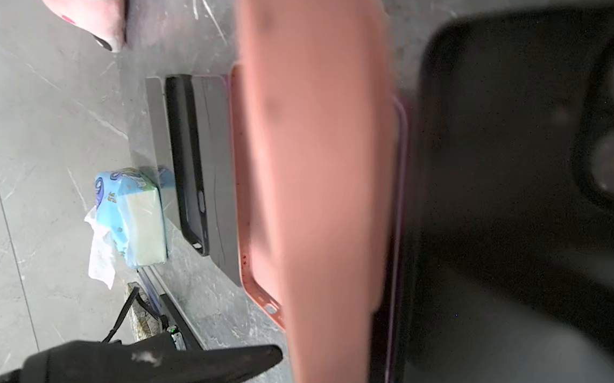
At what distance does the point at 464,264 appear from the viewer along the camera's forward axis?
0.122 m

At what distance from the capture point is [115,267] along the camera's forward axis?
1.711ft

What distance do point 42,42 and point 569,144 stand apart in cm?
72.2

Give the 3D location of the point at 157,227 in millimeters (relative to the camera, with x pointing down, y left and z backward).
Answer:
(46, 195, -493)

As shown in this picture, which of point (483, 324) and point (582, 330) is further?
point (483, 324)

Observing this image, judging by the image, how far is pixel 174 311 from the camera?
20.07 inches

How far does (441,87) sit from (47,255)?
0.743 m

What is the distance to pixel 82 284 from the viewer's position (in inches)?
27.53

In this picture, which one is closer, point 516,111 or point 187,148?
point 516,111

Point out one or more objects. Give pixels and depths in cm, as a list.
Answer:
- tissue pack (135, 209): 47.7 cm
- black case (537, 254): 10.1 cm

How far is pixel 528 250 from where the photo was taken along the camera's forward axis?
10.3 cm

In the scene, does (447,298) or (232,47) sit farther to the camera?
(232,47)

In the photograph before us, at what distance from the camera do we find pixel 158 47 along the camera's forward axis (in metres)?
0.392

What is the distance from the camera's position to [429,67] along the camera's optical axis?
124 millimetres

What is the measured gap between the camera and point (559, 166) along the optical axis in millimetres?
94

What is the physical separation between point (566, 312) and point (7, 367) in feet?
2.826

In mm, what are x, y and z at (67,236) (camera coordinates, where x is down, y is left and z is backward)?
(77, 417, -670)

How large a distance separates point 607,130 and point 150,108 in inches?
17.97
